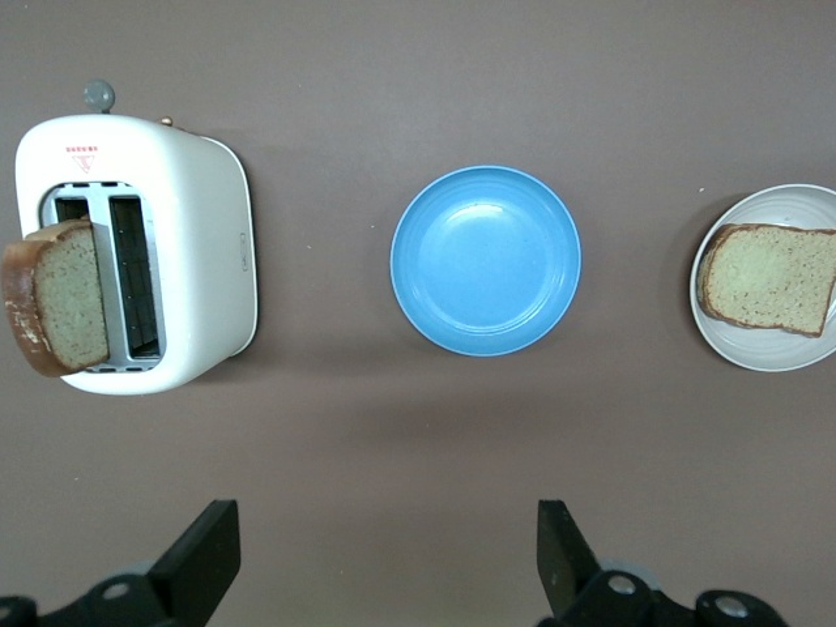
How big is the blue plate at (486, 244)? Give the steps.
True span ≈ 19.9 cm
Edge pixels: (485, 166), (485, 355)
Span in the image = 355 − 166 = 189 px
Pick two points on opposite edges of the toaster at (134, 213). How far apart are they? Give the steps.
True span ≈ 21.7 cm
Edge pixels: (125, 116), (153, 392)
Span in the image = √((153 − 125)² + (392 − 116)²) = 277 px
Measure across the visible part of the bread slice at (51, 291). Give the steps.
True span ≈ 10.3 cm
Edge pixels: (43, 229), (63, 374)
Span in the image = √((63 − 43)² + (374 − 229)²) = 146 px
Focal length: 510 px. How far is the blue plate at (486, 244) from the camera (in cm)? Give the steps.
Depth = focal length × true span / span in the image = 510 × 19.9 / 189 = 53.7 cm
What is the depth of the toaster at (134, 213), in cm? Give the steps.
Depth = focal length × true span / span in the image = 510 × 21.7 / 277 = 40.0 cm
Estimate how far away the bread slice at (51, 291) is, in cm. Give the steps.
Depth = focal length × true span / span in the image = 510 × 10.3 / 146 = 36.0 cm
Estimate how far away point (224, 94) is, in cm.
52.2
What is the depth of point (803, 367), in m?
0.57
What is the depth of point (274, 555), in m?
0.62
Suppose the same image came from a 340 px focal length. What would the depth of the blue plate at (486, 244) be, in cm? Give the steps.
Depth = focal length × true span / span in the image = 340 × 19.9 / 189 = 35.8 cm
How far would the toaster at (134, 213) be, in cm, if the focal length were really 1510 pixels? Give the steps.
Depth = focal length × true span / span in the image = 1510 × 21.7 / 277 = 118.3 cm
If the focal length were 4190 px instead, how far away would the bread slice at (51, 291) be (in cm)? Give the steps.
Depth = focal length × true span / span in the image = 4190 × 10.3 / 146 = 295.6 cm
